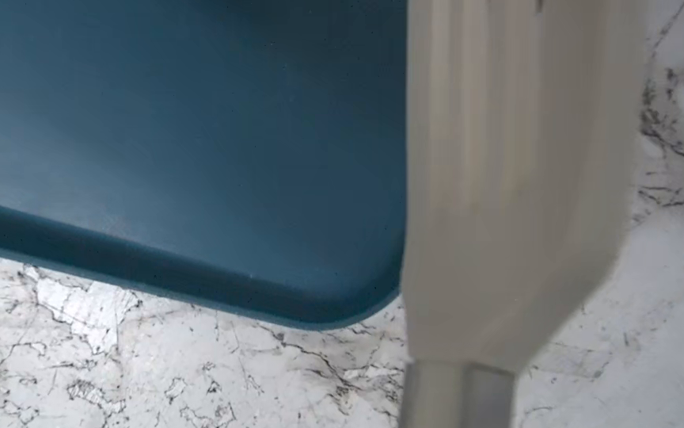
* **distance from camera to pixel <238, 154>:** 0.167 m
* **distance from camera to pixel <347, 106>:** 0.175 m
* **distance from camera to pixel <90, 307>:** 0.167 m
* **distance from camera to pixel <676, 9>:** 0.213 m
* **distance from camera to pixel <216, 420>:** 0.196 m
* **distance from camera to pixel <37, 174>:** 0.146 m
